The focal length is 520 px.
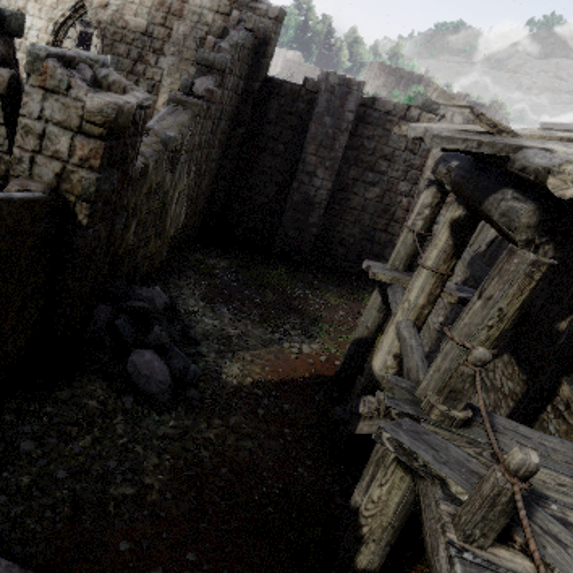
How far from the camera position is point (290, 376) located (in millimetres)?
10585

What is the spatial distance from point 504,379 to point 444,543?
5.85 metres

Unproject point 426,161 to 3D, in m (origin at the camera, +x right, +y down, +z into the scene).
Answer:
(4.63, -4.34, 17.99)

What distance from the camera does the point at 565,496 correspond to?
497cm

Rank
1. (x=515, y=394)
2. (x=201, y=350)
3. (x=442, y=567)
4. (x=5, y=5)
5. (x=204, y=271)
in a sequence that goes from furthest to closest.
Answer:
(x=5, y=5)
(x=204, y=271)
(x=201, y=350)
(x=515, y=394)
(x=442, y=567)

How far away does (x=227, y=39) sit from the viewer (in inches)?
519

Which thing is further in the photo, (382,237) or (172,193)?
(382,237)

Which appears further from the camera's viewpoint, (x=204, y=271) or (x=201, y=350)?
(x=204, y=271)

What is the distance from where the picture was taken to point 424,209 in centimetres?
944

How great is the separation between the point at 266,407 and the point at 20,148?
19.0 ft

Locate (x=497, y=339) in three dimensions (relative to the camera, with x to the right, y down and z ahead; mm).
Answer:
(1976, 468, 5340)

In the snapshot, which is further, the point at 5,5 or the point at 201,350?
the point at 5,5

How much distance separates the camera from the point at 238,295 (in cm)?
1373

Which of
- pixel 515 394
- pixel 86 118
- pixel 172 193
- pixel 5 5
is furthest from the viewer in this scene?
pixel 5 5

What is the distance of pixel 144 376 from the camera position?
833 centimetres

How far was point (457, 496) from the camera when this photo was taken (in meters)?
4.45

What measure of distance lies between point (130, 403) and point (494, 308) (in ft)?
17.8

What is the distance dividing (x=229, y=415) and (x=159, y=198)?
514 cm

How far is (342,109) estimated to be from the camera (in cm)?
1658

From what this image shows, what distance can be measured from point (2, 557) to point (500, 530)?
448 centimetres

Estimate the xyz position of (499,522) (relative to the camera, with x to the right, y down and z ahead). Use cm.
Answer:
(141, 157, 392)

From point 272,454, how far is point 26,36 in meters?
15.8

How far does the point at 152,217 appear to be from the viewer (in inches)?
442
